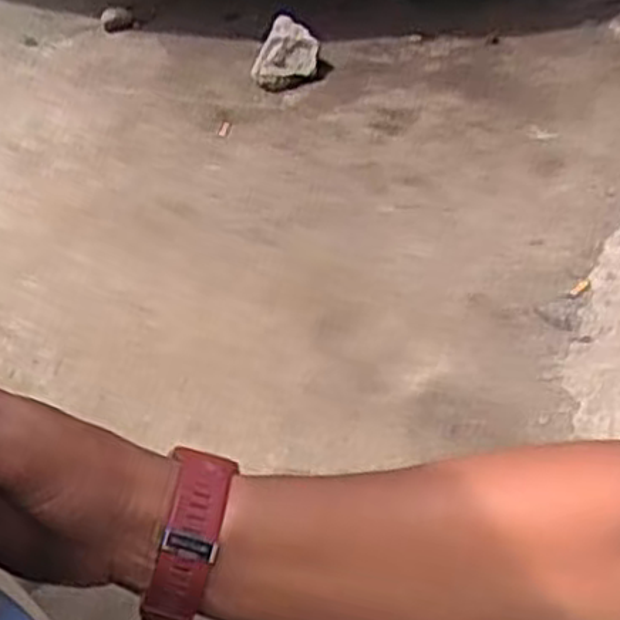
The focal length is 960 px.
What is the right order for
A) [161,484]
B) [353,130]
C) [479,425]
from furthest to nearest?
[353,130], [479,425], [161,484]

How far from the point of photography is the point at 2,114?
168.2 centimetres

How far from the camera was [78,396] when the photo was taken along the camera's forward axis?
1.217 metres

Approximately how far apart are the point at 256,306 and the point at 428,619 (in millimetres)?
972

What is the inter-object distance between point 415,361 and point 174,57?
82.9 centimetres

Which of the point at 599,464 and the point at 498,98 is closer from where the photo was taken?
the point at 599,464

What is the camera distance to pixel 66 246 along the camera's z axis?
56.59 inches

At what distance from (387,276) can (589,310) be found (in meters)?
0.274

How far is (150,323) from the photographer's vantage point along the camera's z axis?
1.329 metres

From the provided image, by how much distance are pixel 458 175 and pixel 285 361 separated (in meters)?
0.452

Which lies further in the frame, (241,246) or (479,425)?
(241,246)

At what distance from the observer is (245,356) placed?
1.295m

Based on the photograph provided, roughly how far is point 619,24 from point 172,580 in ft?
5.464

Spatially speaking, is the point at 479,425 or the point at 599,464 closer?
the point at 599,464

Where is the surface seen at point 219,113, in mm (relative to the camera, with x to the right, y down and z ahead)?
(-160, -345, 1687)

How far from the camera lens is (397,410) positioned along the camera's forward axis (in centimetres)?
120.7

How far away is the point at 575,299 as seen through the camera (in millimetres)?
1324

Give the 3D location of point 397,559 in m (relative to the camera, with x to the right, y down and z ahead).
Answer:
(0.036, 0.103, 0.399)

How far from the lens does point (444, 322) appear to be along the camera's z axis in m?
1.311

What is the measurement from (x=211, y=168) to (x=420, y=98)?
0.395 meters

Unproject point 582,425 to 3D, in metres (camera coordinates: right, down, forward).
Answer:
(0.318, 0.138, 1.169)

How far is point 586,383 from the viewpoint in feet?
3.958

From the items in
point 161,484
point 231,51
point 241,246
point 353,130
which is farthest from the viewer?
point 231,51
